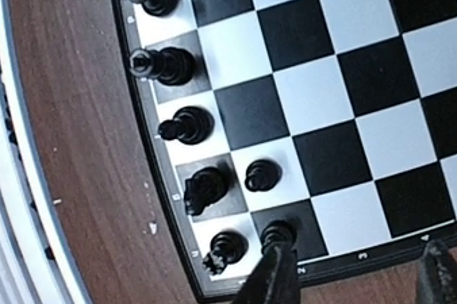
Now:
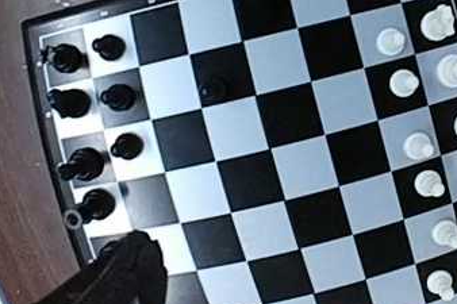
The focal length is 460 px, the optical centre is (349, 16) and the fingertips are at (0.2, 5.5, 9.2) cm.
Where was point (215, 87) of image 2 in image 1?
out of view
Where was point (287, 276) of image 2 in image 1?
[386, 74]
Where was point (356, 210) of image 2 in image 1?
out of view
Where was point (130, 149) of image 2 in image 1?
out of view
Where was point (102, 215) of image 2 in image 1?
[163, 12]
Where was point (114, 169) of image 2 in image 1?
out of view
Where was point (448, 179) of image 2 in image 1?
out of view
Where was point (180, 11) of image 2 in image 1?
out of view
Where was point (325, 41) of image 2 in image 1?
out of view
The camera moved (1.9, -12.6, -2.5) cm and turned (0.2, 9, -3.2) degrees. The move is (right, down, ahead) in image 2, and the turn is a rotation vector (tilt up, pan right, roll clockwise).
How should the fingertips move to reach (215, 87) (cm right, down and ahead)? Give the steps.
Same point in image 1: out of view, so can't triangulate
Depth ≈ 25.0 cm
Right of the camera ≈ -7.5 cm
Down from the camera ≈ 4.0 cm
Offset = (right, down, depth) − fingertips = (-7.5, 4.0, 25.0) − (0.2, 5.5, 9.2) = (-7.7, -1.5, 15.8) cm
Would closing now pinch that exact spot? no
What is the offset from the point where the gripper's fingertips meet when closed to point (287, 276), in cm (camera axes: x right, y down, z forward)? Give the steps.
Same point in image 1: (386, 74)
Lens distortion: too large to triangulate
Depth ≈ 24.0 cm
Right of the camera ≈ -3.7 cm
Down from the camera ≈ 15.3 cm
Offset = (right, down, depth) − fingertips = (-3.7, 15.3, 24.0) − (0.2, 5.5, 9.2) = (-3.9, 9.8, 14.8) cm
Would closing now pinch that exact spot? no
